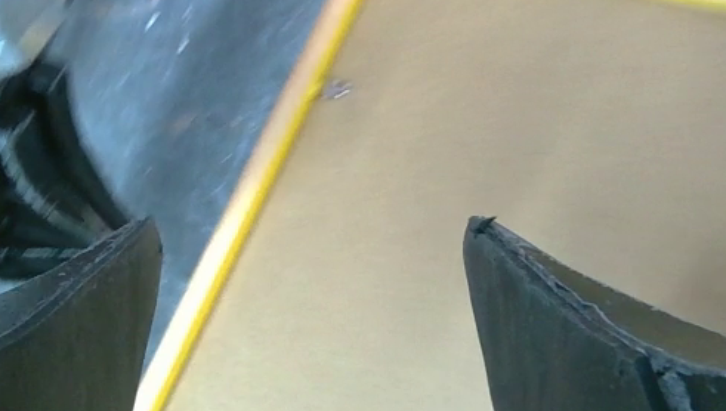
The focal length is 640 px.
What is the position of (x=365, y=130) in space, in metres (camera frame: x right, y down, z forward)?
(0.001, -0.035, 0.301)

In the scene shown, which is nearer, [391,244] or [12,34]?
[12,34]

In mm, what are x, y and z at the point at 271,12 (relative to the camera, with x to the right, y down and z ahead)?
(-53, -112, 361)

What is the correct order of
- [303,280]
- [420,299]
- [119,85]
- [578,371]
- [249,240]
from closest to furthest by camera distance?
[578,371] → [420,299] → [303,280] → [249,240] → [119,85]

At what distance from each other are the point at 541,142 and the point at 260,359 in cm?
16.0

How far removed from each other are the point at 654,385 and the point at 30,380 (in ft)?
0.245

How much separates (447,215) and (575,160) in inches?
2.17

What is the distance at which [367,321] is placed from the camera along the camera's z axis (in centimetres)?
27.9

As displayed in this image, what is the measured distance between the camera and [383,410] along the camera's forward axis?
0.267m

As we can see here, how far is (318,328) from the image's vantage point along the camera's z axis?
0.952ft

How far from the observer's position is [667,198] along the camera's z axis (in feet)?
0.741

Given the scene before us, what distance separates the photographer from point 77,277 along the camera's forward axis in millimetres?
102

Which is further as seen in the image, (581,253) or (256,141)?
(256,141)

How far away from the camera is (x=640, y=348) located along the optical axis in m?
0.079

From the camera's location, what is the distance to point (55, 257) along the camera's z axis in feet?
0.973

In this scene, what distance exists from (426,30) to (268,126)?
94mm

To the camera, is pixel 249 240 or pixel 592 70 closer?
pixel 592 70

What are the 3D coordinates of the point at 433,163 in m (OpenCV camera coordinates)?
(0.030, -0.018, 0.278)

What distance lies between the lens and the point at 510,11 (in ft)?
0.892

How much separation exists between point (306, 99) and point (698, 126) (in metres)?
0.172

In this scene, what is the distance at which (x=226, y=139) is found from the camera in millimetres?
360

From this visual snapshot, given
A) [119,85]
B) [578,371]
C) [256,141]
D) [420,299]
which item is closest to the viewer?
[578,371]

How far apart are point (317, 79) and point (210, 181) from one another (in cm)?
9.3
